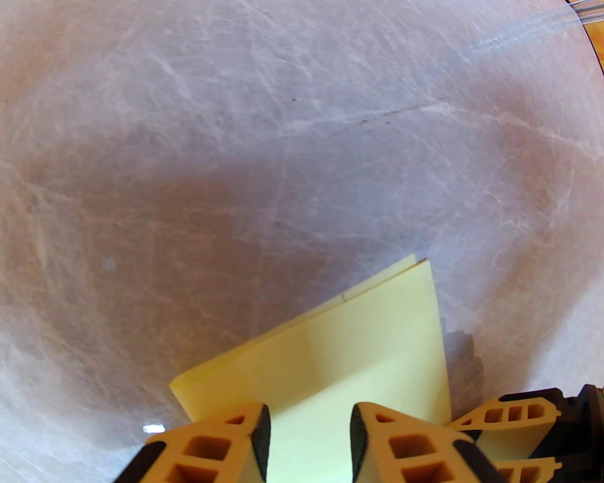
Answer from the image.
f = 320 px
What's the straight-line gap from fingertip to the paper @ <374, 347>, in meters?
Approximately 0.038 m.

